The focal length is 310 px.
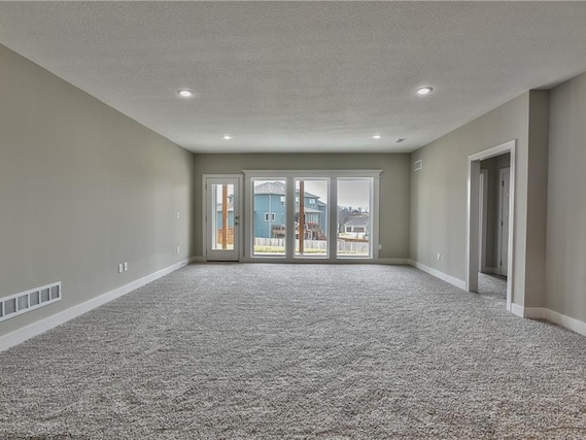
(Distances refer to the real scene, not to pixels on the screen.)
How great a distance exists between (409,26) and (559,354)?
9.27 ft

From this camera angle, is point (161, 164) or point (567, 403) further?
point (161, 164)

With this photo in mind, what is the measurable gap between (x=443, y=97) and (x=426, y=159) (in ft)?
8.76

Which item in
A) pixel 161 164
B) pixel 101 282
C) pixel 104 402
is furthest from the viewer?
pixel 161 164

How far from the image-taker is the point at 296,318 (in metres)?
3.28

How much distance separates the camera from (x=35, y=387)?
191 centimetres

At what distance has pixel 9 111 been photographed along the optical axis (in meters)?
2.48

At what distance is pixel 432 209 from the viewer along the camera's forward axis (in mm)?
5883

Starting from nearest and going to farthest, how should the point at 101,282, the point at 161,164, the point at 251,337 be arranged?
the point at 251,337 → the point at 101,282 → the point at 161,164

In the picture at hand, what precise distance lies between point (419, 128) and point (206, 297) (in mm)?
4110

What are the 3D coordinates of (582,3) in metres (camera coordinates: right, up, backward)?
(1.84, 1.38, -2.01)

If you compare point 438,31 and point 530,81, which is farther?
point 530,81

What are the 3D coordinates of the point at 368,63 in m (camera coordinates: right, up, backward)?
(0.67, 1.40, -2.75)

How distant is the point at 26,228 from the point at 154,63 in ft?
6.12

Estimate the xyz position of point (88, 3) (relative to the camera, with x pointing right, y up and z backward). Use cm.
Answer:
(-132, 138, -192)

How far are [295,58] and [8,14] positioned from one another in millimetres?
2059

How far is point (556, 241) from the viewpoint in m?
3.30

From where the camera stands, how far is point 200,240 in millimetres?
7043

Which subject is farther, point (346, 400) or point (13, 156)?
point (13, 156)

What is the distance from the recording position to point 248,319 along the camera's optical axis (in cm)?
323

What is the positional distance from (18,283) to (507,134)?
534 centimetres

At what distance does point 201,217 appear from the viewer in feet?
23.1

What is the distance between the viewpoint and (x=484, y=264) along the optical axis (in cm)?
620
